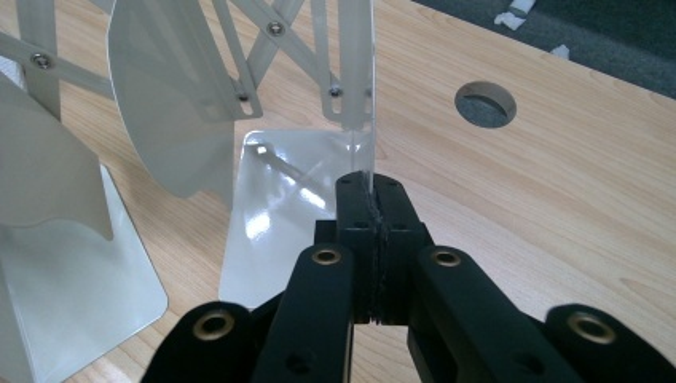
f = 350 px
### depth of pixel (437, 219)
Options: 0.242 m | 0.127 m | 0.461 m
0.242 m

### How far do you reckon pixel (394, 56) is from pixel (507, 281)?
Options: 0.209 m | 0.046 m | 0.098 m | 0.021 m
0.209 m

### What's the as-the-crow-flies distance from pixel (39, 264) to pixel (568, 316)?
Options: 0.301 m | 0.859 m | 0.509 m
0.301 m

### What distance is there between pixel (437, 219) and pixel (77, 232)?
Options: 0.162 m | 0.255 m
0.255 m

